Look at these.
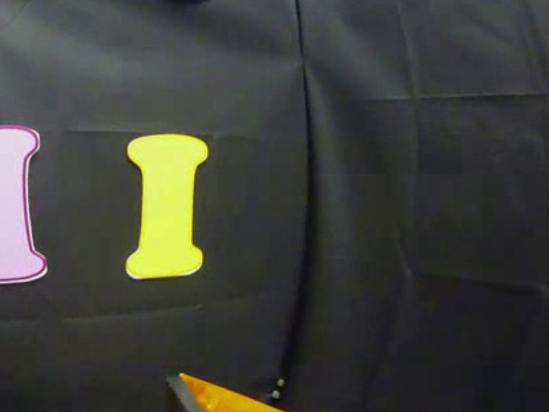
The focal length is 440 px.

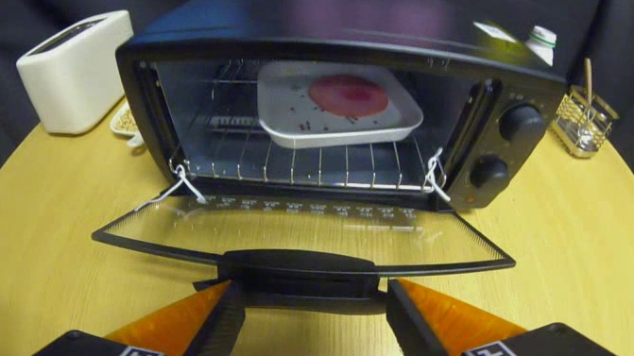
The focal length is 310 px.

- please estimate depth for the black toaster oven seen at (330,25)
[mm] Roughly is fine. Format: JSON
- {"answer_mm": 180}
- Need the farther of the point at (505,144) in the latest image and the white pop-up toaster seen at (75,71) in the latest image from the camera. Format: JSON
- {"answer": "white pop-up toaster seen at (75,71) in the latest image"}
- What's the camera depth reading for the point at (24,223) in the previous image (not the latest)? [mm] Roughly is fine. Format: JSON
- {"answer_mm": 661}
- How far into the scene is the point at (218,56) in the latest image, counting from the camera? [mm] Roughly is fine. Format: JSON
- {"answer_mm": 168}
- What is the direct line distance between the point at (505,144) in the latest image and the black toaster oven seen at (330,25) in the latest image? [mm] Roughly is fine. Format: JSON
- {"answer_mm": 169}
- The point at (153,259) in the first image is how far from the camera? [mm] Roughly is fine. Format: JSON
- {"answer_mm": 815}
